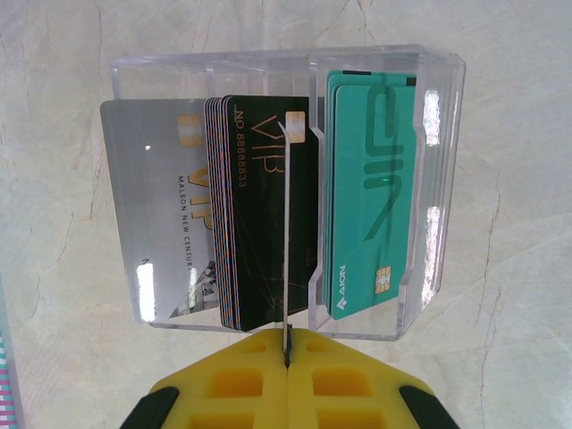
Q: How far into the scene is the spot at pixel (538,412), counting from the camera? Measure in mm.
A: 171 mm
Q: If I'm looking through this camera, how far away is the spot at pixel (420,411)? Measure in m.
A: 0.055 m
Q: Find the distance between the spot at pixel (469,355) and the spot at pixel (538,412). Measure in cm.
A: 4.2 cm
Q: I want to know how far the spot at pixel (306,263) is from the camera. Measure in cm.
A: 13.5 cm
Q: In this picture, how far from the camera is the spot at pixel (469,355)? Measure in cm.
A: 17.3 cm
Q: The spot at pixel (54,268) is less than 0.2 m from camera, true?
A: nope
